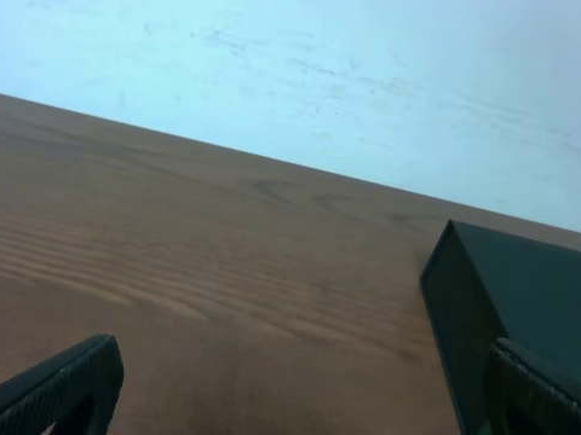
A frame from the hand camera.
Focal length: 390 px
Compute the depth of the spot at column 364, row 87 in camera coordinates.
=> Estimated at 0.582 m.
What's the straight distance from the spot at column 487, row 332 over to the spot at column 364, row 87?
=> Around 0.411 m, point to point.
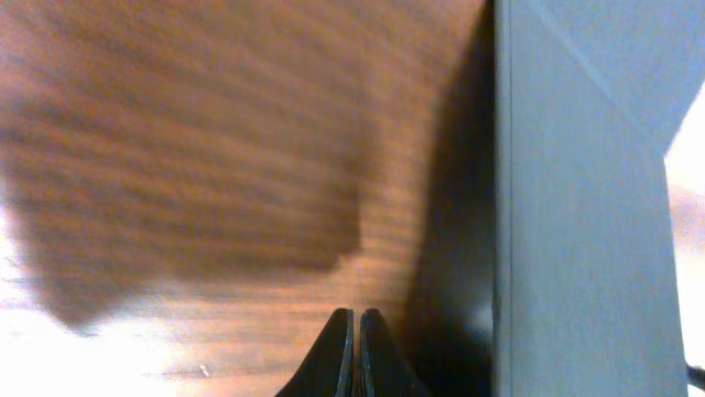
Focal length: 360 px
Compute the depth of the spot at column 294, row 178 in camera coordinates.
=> Estimated at 0.093 m.
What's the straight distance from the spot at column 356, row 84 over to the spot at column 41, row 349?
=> Around 0.092 m, point to point.
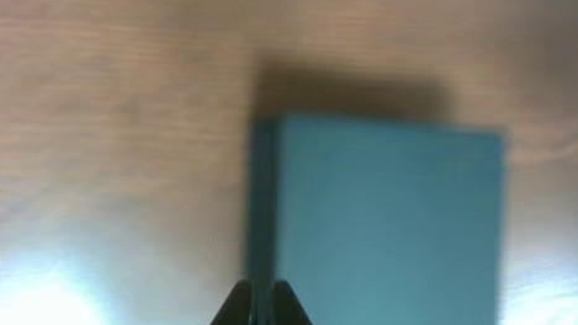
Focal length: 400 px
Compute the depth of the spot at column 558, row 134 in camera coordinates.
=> Estimated at 0.486 m.
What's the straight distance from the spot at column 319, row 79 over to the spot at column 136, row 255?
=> Around 0.221 m, point to point.
